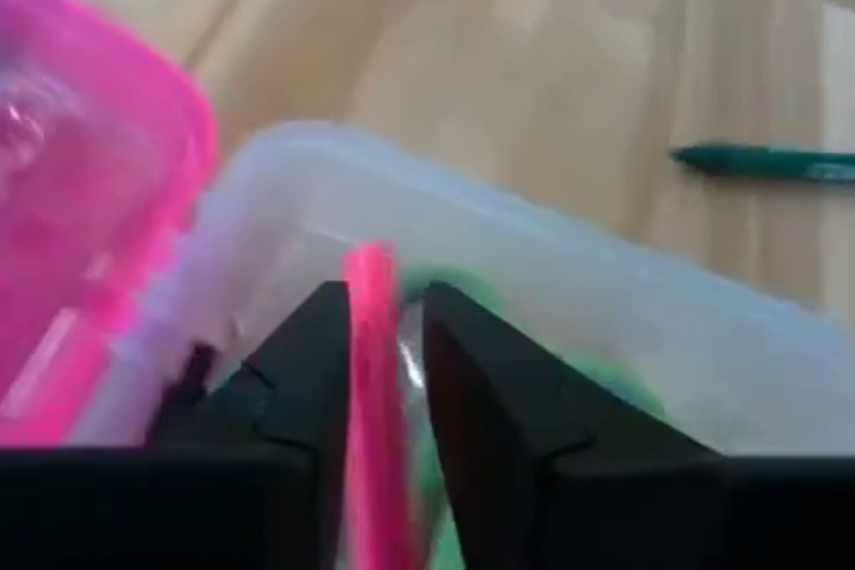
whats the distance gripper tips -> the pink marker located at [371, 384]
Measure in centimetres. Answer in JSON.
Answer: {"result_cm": 1.2}
